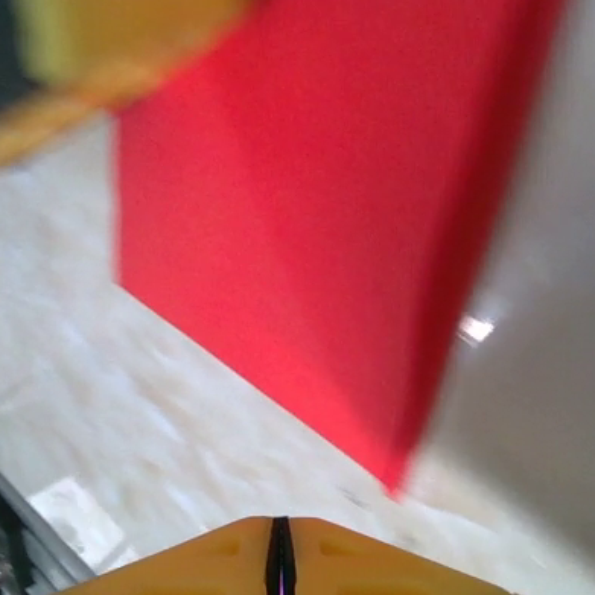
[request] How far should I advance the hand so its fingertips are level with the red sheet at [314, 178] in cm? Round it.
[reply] 3 centimeters.
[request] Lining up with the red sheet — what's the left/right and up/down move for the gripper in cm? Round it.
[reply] Right by 1 centimeter, then up by 5 centimeters.
